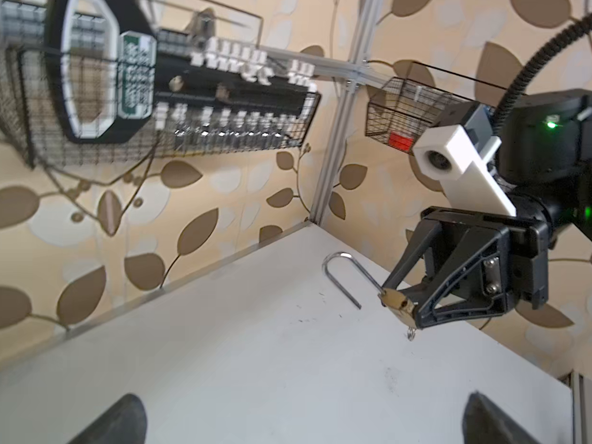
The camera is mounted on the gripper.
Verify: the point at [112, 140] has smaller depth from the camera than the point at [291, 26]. Yes
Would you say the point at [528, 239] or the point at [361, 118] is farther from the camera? The point at [361, 118]
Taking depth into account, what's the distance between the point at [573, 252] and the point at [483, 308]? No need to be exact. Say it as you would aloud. Sixty centimetres
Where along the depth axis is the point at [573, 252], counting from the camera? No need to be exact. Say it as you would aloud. Sixty-four centimetres
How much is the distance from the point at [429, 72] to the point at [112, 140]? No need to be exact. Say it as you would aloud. Sixty-eight centimetres
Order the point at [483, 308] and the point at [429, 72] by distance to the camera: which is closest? The point at [483, 308]
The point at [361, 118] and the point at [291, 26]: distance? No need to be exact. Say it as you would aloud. Thirty-three centimetres
